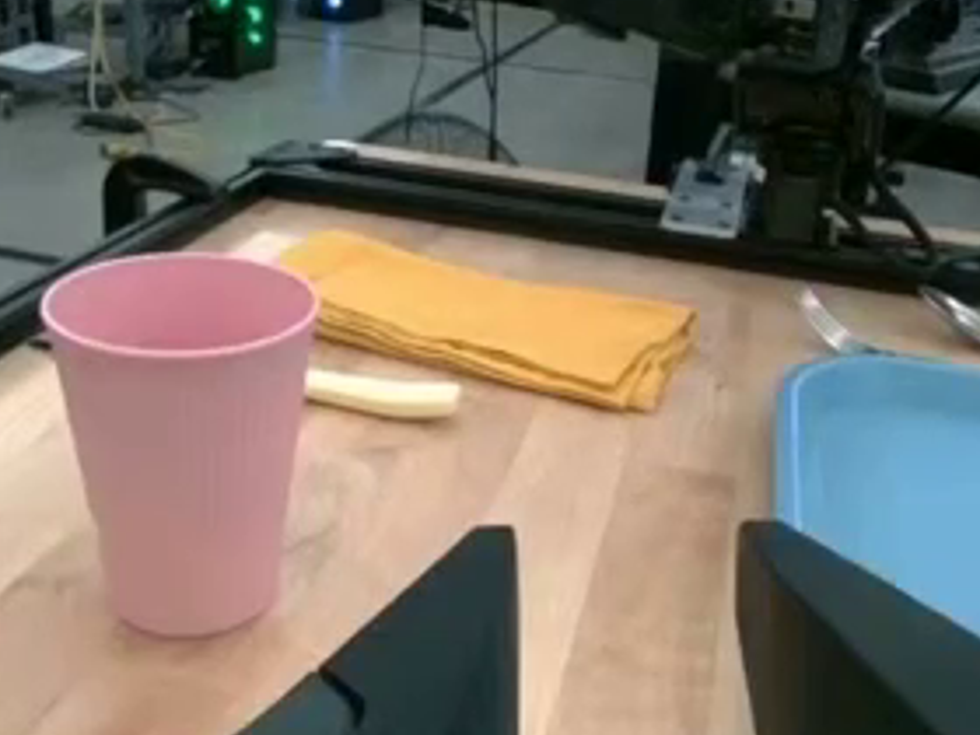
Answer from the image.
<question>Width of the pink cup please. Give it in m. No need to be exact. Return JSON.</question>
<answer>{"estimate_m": 0.07}</answer>
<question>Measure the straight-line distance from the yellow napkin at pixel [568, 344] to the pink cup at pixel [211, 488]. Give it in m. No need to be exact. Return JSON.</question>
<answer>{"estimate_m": 0.28}</answer>
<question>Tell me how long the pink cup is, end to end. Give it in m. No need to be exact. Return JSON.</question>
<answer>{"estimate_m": 0.13}</answer>
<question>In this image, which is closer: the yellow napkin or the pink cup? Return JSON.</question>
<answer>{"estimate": "pink cup"}</answer>
